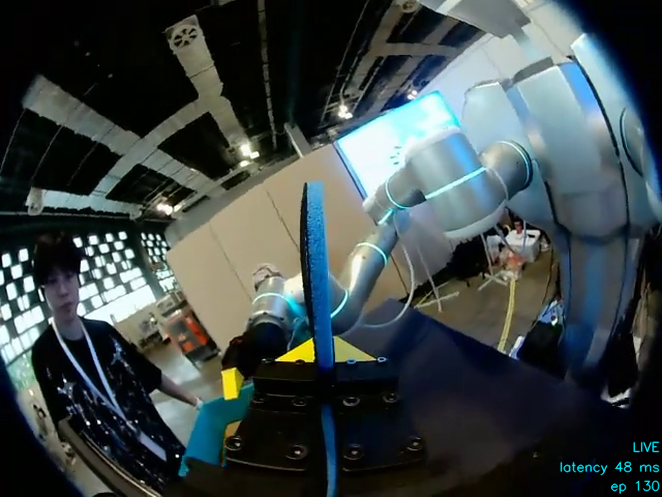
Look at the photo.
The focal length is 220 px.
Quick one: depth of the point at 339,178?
Roughly 2.02 metres.
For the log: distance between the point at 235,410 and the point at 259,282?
Roughly 1.27 metres.
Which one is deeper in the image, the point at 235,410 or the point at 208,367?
The point at 208,367.
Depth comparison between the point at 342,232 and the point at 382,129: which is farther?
The point at 342,232.
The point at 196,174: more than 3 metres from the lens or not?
Yes.
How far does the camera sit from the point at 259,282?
Roughly 1.81 metres.
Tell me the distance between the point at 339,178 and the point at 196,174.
Roughly 6.43 metres.
